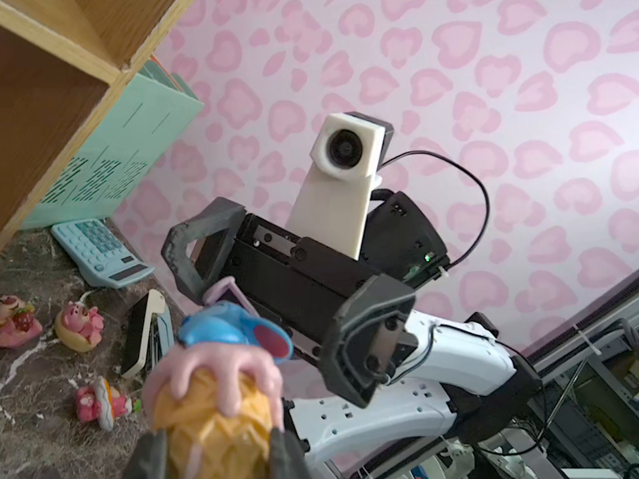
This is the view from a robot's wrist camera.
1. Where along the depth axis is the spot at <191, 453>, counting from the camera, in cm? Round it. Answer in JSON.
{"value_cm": 8}
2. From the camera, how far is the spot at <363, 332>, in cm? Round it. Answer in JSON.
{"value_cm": 23}
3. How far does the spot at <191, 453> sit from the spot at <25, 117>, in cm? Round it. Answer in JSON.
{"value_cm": 30}
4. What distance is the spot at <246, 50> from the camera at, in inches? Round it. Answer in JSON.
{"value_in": 30}
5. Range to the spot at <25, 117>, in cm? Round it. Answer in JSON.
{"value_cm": 27}
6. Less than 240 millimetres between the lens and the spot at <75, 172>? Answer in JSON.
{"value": false}
